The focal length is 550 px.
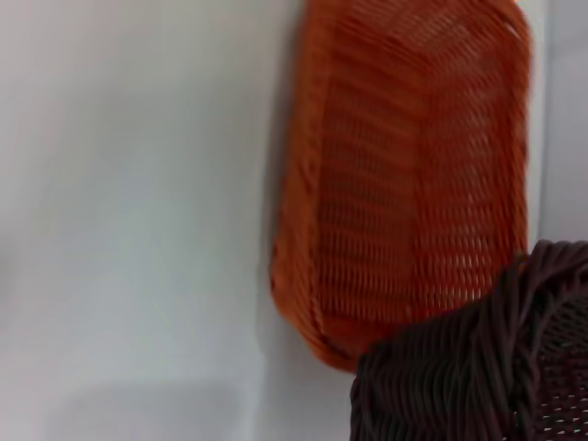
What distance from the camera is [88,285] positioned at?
316mm

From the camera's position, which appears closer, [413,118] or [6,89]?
[6,89]

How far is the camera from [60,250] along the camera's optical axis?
310 millimetres

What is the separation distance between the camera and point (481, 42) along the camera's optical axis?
0.459 metres

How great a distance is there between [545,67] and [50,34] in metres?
0.537

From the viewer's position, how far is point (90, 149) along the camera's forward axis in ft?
1.067

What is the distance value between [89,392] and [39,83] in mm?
175

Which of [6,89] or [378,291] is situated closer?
[6,89]

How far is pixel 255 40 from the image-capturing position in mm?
393

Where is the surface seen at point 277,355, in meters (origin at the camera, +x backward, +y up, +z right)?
(-0.377, -0.090, -0.016)

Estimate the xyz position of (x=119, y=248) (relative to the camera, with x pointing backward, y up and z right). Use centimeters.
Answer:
(-32.8, -1.6, -10.6)

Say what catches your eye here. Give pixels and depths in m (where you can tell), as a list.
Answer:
- brown basket (459, 377)
- orange basket (404, 175): 0.470 m

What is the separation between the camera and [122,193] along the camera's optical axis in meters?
0.332

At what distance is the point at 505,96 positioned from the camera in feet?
1.484

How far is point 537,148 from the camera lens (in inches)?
25.09

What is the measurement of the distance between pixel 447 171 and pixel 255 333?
8.52 inches

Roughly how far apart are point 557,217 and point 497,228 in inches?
9.13

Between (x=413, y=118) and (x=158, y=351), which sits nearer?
(x=158, y=351)
